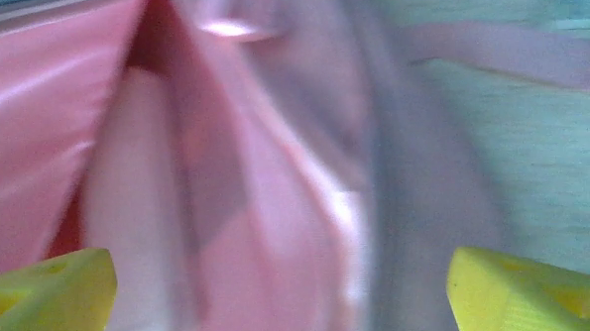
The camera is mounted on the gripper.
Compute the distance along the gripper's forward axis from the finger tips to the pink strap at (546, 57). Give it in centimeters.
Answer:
14.0
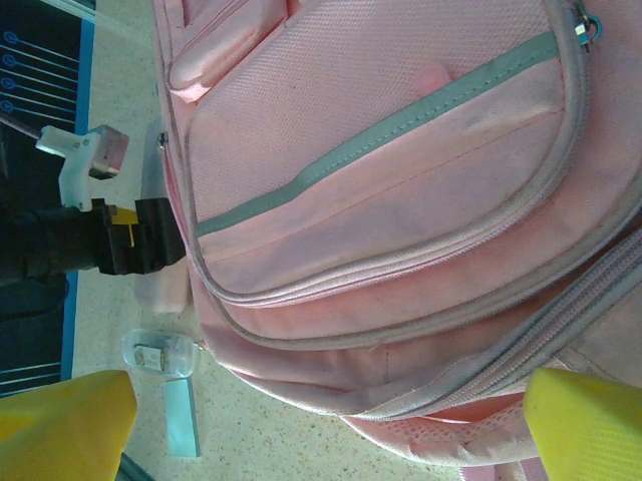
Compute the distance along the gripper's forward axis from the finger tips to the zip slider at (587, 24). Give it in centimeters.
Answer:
8.4
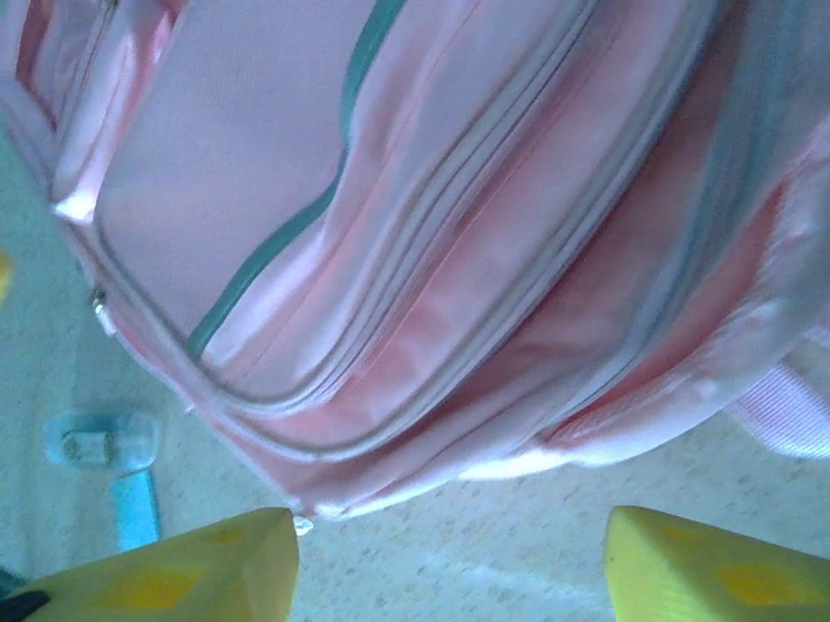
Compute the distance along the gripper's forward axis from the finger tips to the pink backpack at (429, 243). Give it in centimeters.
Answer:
9.4
